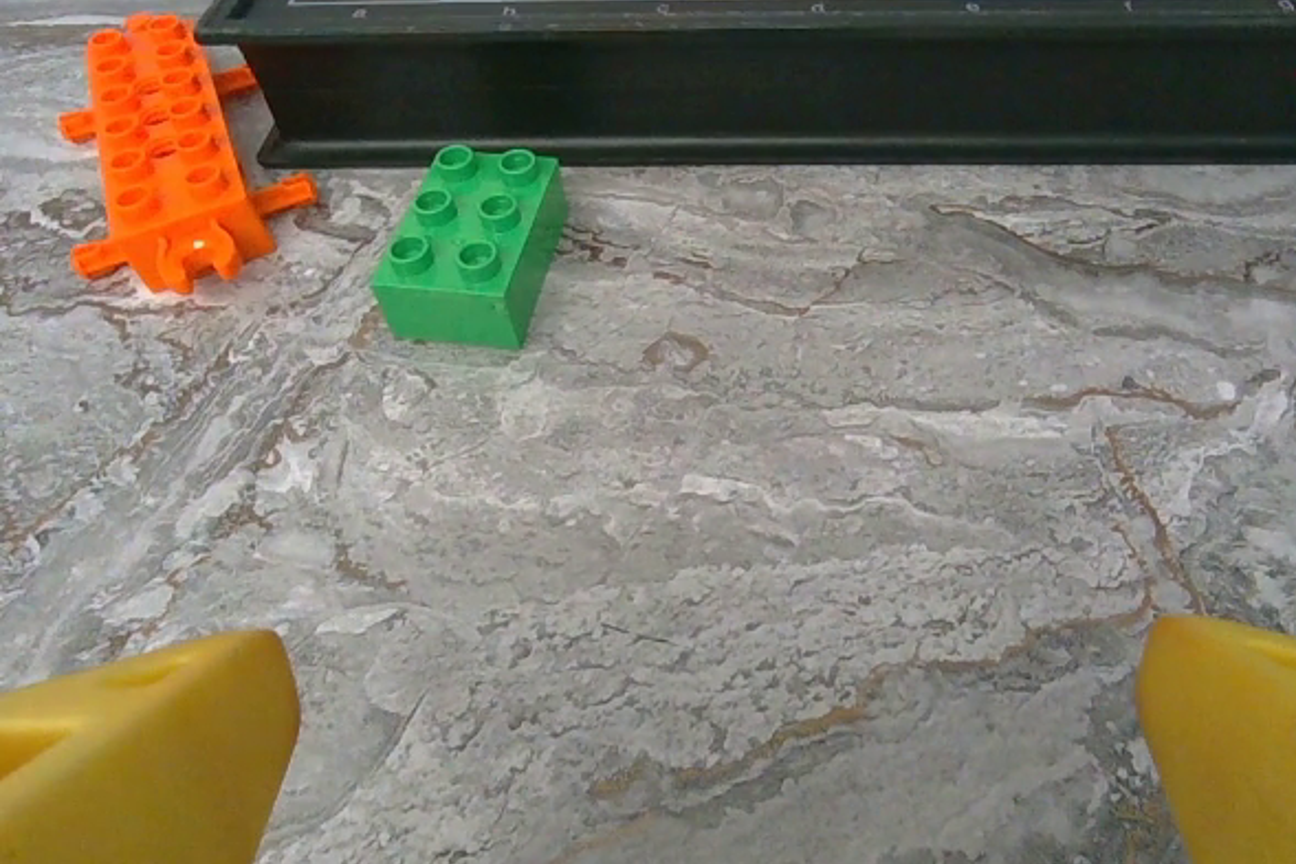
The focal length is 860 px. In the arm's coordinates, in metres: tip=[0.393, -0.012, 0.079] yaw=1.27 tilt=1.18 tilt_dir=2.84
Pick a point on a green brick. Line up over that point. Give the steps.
Green brick: pixel (469, 247)
Spot straight below the gripper: (723, 814)
Error right in the image: about -0.054 m
Error up in the image: about 0.111 m
Image right, in the arm's axes = (cos(yaw), sin(yaw)) = (cos(1.27), sin(1.27)) = (0.296, 0.955)
Image up, in the arm's axes = (-sin(yaw), cos(yaw)) = (-0.955, 0.296)
Move = error right * image right + error up * image up = -0.054 * (0.296, 0.955) + 0.111 * (-0.955, 0.296) = (-0.122, -0.019) m
New position = tip + move = (0.393, -0.012) + (-0.122, -0.019) = (0.271, -0.031) m
Distance to move = sqrt((-0.122)^2 + (-0.019)^2) = 0.123 m
Lined up already (within 0.02 m)? 0.123 >= 0.02, so no
